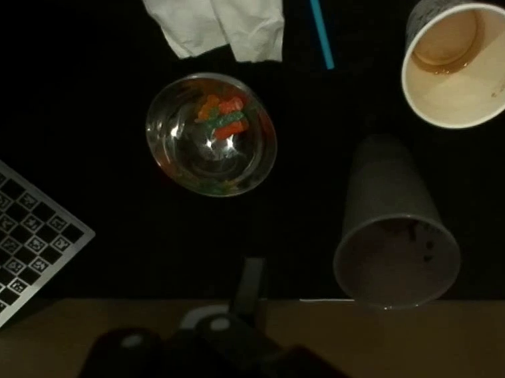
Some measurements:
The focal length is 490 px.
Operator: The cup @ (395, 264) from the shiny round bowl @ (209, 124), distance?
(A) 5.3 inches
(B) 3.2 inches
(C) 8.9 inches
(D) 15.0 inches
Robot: C
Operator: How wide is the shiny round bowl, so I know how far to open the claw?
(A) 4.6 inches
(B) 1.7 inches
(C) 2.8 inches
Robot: A
